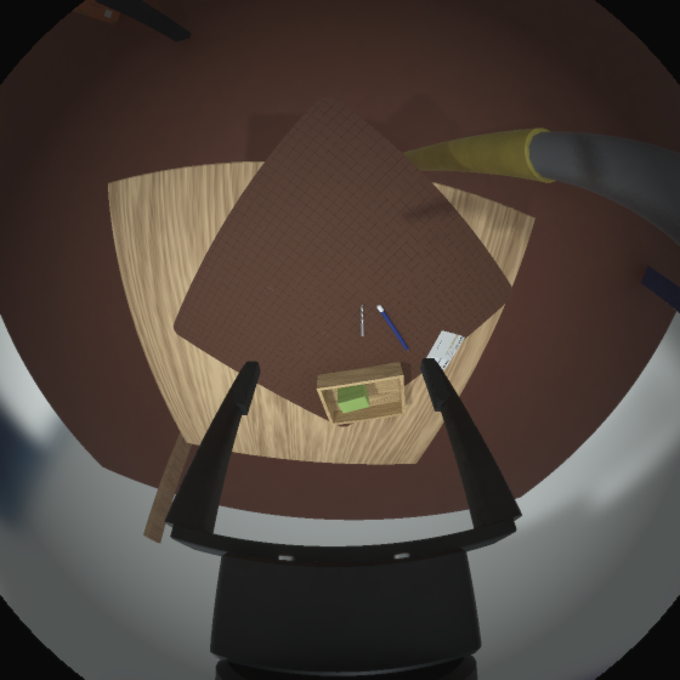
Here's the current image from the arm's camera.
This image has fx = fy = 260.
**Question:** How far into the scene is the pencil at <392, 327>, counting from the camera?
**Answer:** 43.8cm

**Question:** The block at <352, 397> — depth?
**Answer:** 48.7cm

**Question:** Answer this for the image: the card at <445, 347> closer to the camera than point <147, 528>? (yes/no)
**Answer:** yes

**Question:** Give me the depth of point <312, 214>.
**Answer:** 33.6cm

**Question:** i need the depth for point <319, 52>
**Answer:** 67.7cm

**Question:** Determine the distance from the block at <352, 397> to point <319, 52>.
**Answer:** 141.7cm

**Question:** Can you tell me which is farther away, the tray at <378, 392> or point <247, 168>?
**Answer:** the tray at <378, 392>

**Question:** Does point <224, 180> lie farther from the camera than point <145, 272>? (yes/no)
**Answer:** no

